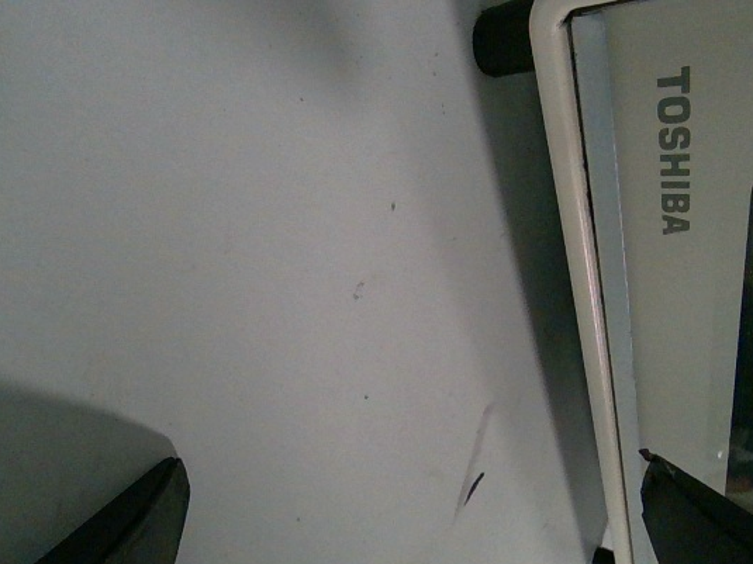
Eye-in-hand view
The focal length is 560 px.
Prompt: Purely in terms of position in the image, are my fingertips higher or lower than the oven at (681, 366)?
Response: Lower.

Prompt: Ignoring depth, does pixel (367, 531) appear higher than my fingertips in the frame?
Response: No.

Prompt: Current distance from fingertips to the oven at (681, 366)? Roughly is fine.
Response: 11cm.

